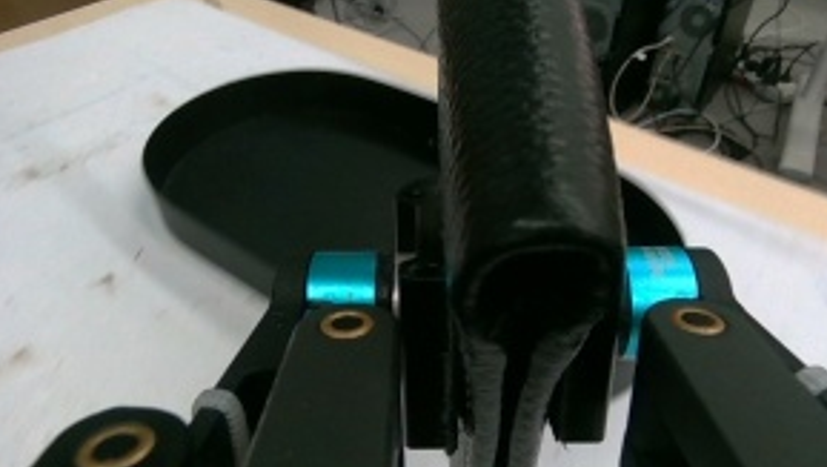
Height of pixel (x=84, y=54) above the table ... 0 mm
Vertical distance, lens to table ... 212 mm
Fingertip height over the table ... 130 mm
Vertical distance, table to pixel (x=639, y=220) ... 19 mm
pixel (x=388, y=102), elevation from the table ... 23 mm
